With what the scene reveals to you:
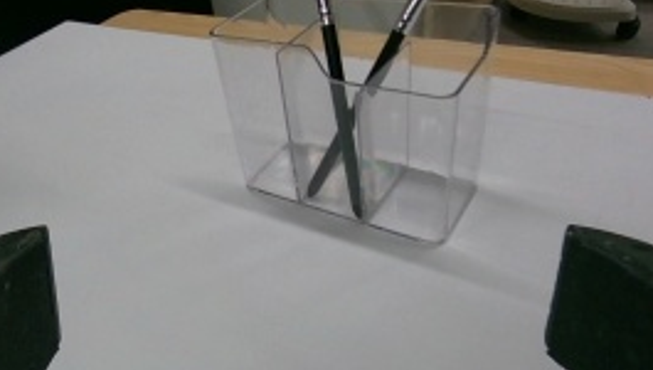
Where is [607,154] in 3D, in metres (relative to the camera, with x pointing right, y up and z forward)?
(0.157, 0.017, 0.327)

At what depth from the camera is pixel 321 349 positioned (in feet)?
0.771

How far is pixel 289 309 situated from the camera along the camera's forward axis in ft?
0.833

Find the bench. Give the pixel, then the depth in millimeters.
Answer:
[225, 346], 239 millimeters

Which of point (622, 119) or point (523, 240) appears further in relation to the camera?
point (622, 119)

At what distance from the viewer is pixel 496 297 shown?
0.827 feet

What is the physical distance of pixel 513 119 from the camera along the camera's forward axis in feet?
1.196

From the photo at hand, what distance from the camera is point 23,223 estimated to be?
0.324m

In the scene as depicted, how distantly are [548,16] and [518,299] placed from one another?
67.91 inches

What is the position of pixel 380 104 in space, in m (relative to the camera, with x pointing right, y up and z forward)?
(0.023, 0.035, 0.243)

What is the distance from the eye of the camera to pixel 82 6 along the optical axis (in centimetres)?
148.0

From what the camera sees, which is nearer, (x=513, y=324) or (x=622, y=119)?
(x=513, y=324)

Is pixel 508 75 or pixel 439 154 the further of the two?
pixel 508 75

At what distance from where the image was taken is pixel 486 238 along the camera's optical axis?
0.282m

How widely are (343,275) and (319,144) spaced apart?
0.067 meters

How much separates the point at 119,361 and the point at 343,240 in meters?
0.129

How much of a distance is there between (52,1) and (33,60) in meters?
1.026

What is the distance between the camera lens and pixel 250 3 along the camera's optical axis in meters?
1.723

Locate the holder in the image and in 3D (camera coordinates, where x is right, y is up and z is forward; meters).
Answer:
[370,127], at (0.019, 0.026, 0.253)
